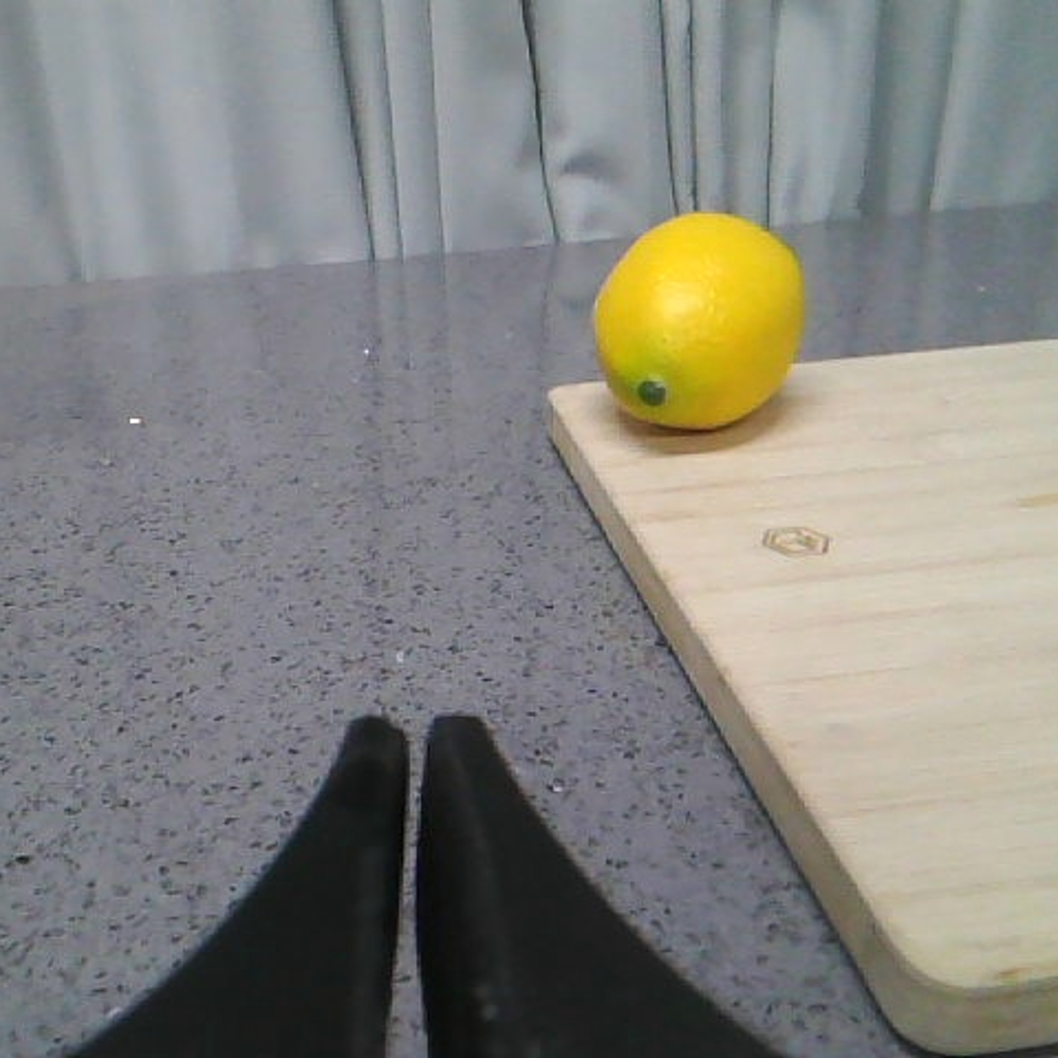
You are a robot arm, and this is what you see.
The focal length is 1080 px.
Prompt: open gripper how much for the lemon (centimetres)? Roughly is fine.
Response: 7

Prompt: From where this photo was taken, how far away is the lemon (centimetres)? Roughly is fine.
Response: 33

